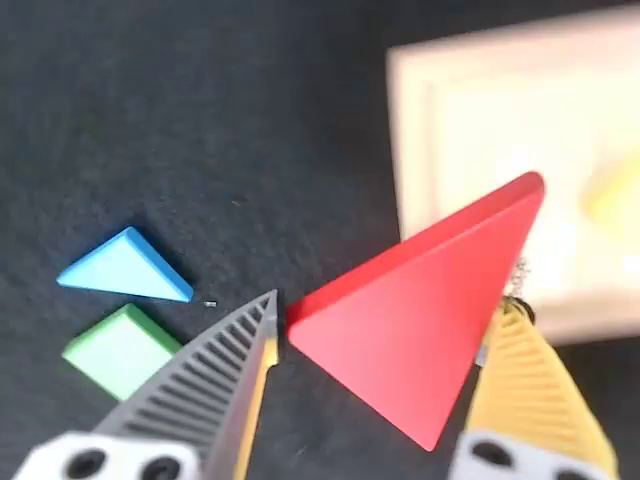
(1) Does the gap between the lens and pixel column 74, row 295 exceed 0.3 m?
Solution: Nope.
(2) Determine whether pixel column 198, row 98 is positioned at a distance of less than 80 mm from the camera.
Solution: Nope.
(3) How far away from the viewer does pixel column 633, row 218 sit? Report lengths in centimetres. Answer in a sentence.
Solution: Measured from the camera, pixel column 633, row 218 is 16.0 cm away.
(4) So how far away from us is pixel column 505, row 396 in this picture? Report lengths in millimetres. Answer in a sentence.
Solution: Pixel column 505, row 396 has a depth from the camera of 89 mm.
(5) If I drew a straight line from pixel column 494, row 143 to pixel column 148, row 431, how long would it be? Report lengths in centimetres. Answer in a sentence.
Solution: The actual distance between pixel column 494, row 143 and pixel column 148, row 431 is close to 12.6 cm.
